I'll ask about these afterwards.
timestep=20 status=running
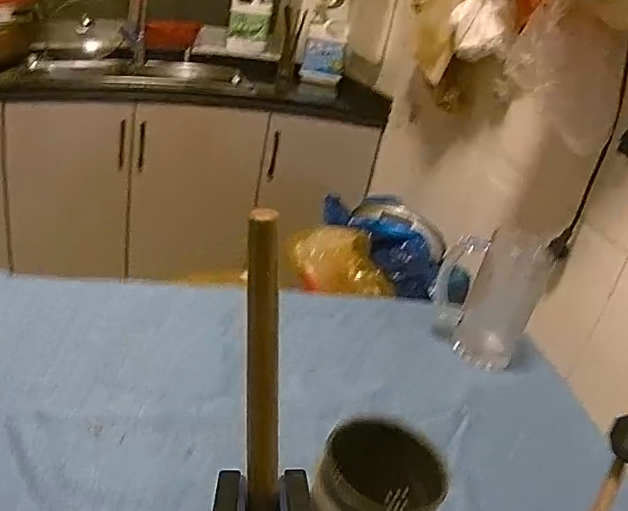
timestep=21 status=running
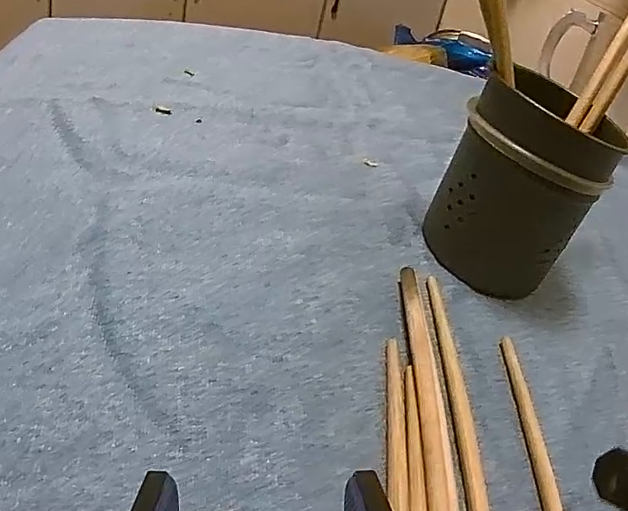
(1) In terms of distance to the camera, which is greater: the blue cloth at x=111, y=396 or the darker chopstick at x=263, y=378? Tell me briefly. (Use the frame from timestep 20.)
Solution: The blue cloth, it's more distant.
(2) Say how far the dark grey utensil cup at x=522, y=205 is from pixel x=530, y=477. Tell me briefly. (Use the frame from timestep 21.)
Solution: Estimated: 11.7 cm.
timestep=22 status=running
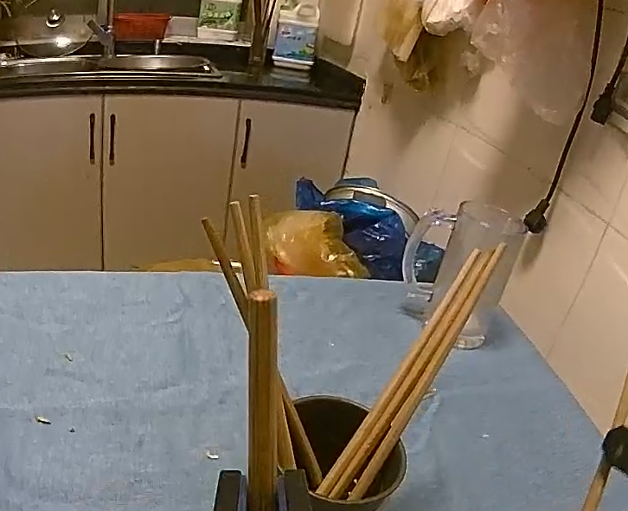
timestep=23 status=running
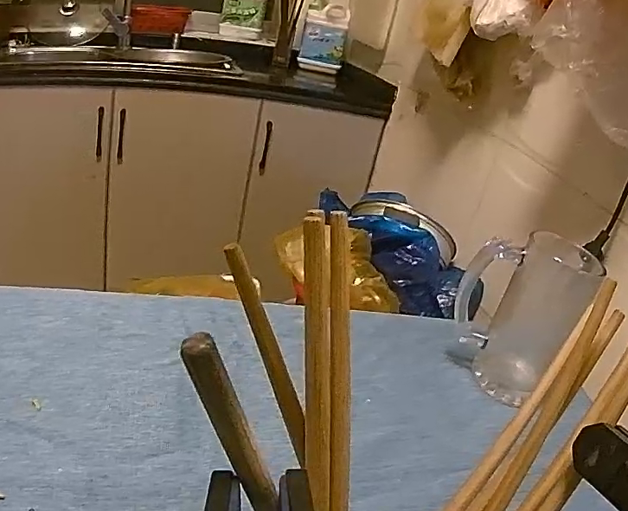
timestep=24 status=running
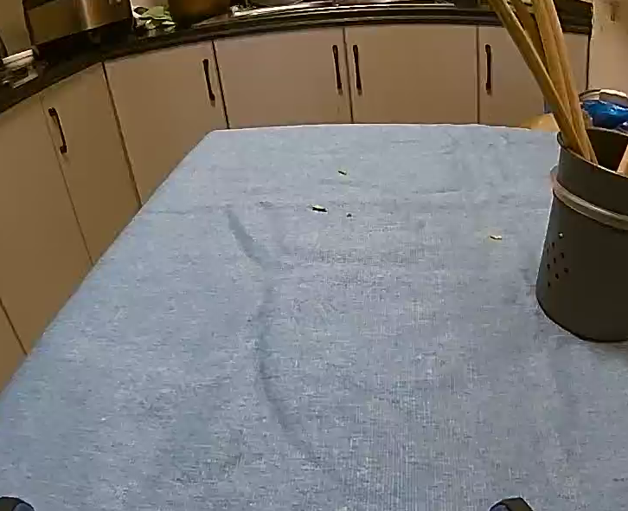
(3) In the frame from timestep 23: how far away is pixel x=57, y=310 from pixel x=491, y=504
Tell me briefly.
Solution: They're about 38.5 cm apart.
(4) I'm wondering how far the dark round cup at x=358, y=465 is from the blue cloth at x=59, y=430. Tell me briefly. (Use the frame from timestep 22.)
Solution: About 23.3 cm, straight-line.
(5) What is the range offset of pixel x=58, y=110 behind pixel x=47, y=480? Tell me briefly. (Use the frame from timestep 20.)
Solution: 94.0 cm behind.
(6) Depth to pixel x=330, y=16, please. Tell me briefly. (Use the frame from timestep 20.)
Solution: It's 175.1 cm away.
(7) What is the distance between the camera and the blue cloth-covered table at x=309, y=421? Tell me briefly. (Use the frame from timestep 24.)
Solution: That's 23.5 cm.
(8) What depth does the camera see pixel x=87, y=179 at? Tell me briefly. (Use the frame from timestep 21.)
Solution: 26.3 cm.
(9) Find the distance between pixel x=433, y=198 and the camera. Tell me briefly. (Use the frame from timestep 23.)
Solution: 115.7 cm.
